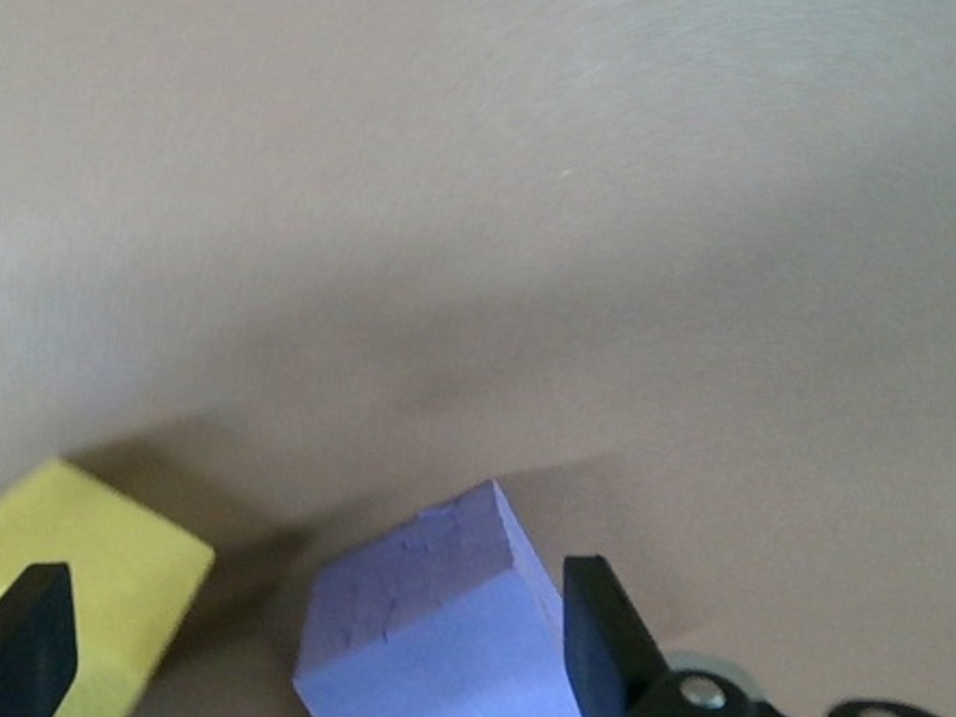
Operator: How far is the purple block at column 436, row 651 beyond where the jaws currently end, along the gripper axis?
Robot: 27 millimeters
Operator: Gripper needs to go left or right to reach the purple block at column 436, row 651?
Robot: right
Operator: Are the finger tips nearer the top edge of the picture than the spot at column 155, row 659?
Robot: yes
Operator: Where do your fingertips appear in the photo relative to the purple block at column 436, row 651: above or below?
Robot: above
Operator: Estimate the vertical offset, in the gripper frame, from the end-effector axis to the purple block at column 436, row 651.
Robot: down: 34 millimeters
